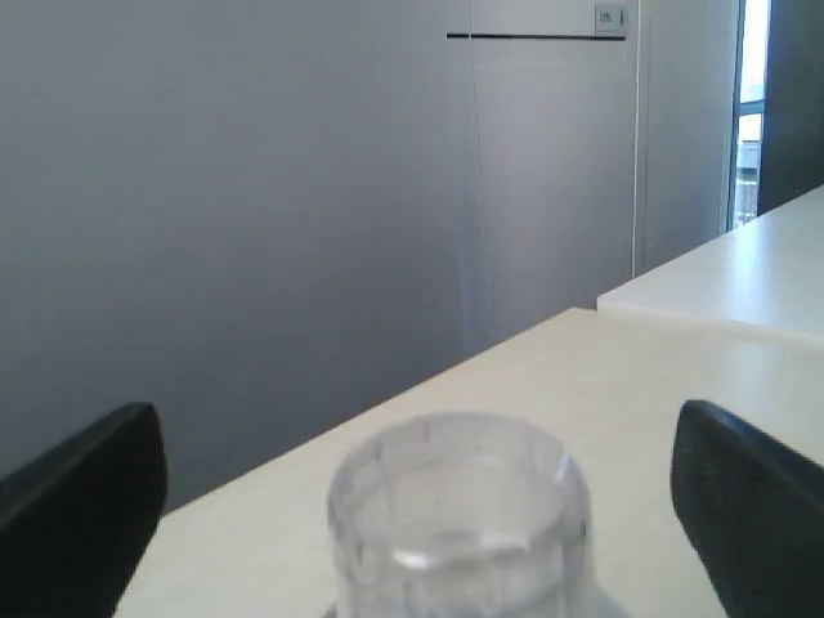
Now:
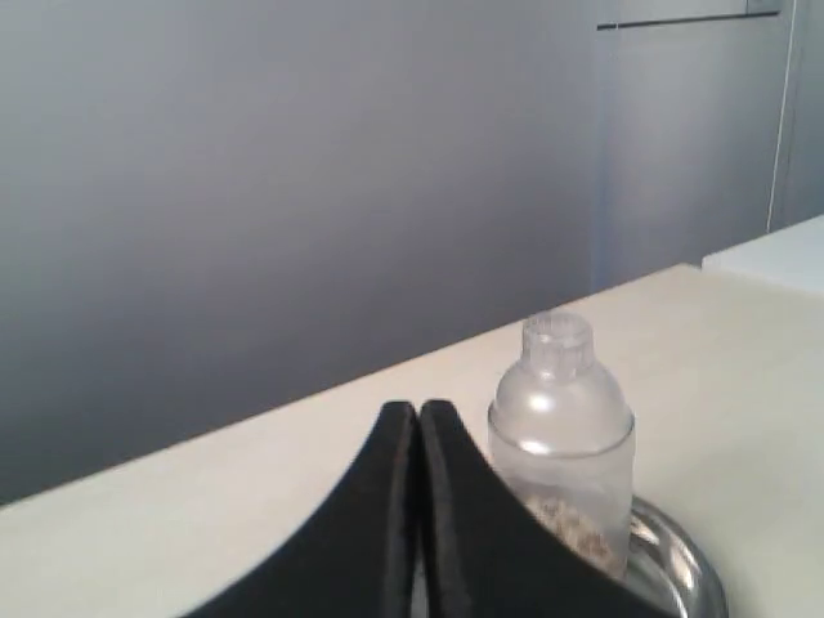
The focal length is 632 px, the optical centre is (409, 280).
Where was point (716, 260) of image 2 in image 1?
[610, 299]
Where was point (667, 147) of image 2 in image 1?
[532, 177]
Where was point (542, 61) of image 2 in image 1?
[386, 69]
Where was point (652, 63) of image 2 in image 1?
[508, 82]
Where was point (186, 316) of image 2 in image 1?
out of view
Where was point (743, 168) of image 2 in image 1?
[607, 201]
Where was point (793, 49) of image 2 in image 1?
[643, 77]
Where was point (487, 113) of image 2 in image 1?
[322, 130]
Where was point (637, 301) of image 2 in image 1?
[533, 353]
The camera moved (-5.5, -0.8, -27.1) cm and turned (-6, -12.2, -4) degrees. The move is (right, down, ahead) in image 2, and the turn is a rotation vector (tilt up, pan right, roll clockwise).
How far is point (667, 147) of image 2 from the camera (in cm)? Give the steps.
Match in image 1: (532, 177)
Lens distortion: small
Without the rotation = (532, 177) rotated by (6, 12.2, 4) degrees = (695, 112)
Parallax in y = 112 - 147 = -35 px
Pixels from centre = 112 - 280 = -168 px
Depth = (focal length · move down - pixels from centre · move ahead) / parallax = (632 · (-0.8) - (-168) · (-27.1)) / (-35) = (-505.6 - 4552.8) / (-35) = -5058.4 / (-35) = 144.5 cm
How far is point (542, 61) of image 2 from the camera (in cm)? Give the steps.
Match in image 1: (386, 69)
Lens distortion: small
Without the rotation = (386, 69) rotated by (6, 12.2, 4) degrees = (542, -9)
Parallax in y = -9 - 61 = -70 px
Pixels from centre = -9 - 280 = -289 px
Depth = (focal length · move down - pixels from centre · move ahead) / parallax = (632 · (-0.8) - (-289) · (-27.1)) / (-70) = (-505.6 - 7831.9) / (-70) = -8337.5 / (-70) = 119.1 cm
